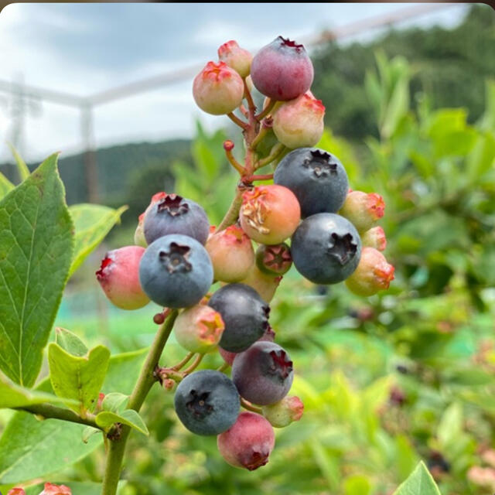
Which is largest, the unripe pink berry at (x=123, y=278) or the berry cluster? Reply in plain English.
The berry cluster is larger.

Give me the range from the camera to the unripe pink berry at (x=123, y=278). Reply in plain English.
0.22 m, roughly.

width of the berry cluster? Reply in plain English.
Just about 0.06 m.

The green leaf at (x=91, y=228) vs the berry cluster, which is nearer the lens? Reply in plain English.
That would be the berry cluster.

